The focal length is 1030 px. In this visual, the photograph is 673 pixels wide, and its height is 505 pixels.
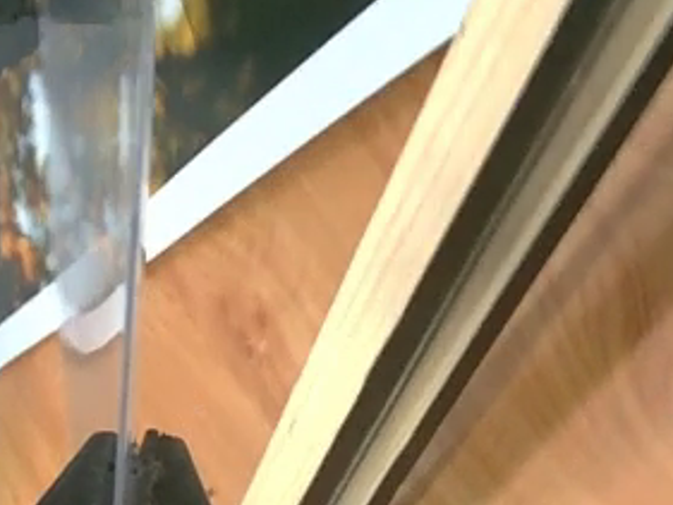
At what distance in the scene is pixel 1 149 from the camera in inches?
15.84

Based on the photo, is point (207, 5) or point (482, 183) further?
point (207, 5)

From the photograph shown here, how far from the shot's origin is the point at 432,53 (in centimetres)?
20.7

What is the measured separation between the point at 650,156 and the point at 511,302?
39mm

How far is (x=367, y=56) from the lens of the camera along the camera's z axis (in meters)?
0.220

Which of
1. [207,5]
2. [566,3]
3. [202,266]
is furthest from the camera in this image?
[202,266]

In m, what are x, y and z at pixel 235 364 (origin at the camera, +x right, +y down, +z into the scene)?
(-0.030, 0.033, 0.296)

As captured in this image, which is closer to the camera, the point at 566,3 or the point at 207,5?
the point at 566,3

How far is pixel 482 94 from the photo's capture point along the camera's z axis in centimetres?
14.7

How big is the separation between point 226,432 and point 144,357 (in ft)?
0.170

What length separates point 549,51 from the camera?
0.138m

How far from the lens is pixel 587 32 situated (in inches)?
5.54

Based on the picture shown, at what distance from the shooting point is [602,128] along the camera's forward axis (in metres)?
0.149

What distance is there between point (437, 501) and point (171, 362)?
0.386 ft

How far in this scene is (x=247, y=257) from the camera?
28.8 centimetres

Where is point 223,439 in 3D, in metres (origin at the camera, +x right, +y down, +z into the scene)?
(-0.034, 0.056, 0.305)

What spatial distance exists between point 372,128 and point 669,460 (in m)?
0.098

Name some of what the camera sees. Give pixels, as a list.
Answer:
- clear sheet (130, 123)
